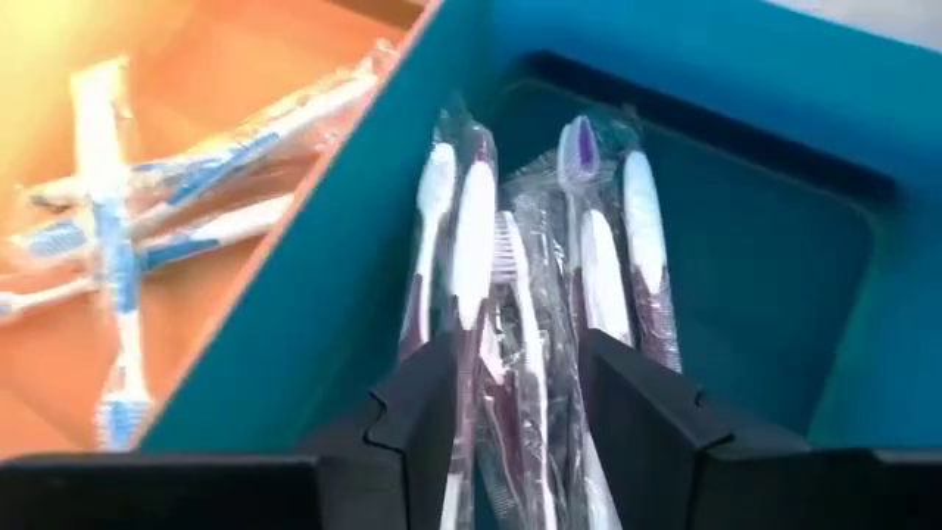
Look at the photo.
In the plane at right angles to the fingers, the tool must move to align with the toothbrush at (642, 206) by fifty-two millimetres to the right and twelve millimetres up.
